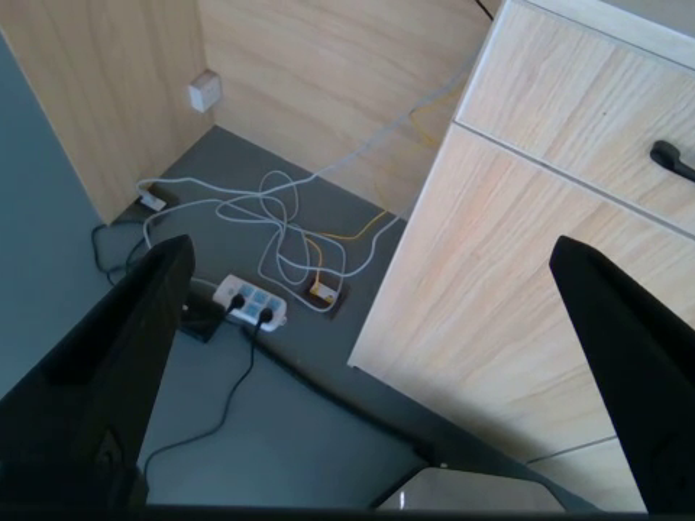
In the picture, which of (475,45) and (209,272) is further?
(209,272)

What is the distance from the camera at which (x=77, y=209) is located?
1.11 metres

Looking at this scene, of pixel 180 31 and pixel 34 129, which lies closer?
pixel 180 31

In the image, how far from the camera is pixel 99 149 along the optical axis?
3.190 feet

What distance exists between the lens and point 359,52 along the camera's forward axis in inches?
36.24

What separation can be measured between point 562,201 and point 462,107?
0.435 feet

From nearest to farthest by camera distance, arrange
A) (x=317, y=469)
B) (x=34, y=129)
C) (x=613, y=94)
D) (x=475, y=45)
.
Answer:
(x=613, y=94) → (x=475, y=45) → (x=317, y=469) → (x=34, y=129)

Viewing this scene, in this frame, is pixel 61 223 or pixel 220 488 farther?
pixel 61 223

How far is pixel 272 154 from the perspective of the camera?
126.1cm

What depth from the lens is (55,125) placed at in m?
0.87

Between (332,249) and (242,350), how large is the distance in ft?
1.04

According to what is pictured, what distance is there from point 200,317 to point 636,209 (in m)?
0.84

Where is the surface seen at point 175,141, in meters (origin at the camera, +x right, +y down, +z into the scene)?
(-0.418, -0.291, 1.167)

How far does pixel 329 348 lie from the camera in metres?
1.05

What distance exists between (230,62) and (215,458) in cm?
84.8

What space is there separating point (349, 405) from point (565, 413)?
420mm

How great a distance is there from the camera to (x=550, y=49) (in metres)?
0.36

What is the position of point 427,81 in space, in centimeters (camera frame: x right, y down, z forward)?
(14.9, -33.3, 90.0)

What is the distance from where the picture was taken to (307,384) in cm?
100.3

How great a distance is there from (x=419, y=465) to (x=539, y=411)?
0.29 meters

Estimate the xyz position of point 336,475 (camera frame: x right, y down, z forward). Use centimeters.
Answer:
(-2.1, 41.6, 92.6)

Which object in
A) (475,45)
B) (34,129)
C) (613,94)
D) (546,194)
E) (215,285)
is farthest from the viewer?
(34,129)

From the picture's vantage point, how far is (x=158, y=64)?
100.4cm
